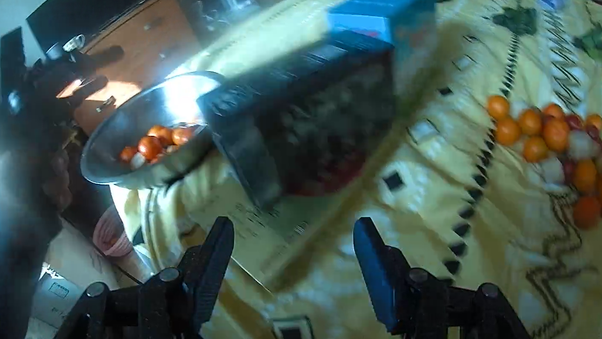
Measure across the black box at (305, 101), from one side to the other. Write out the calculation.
Real size ≈ 13.6 cm
Edges: (285, 55), (343, 186)
Size in the image = √((343 − 285)² + (186 − 55)²) = 143 px
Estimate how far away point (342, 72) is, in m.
0.211
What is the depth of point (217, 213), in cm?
25.0
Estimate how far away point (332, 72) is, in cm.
20.8
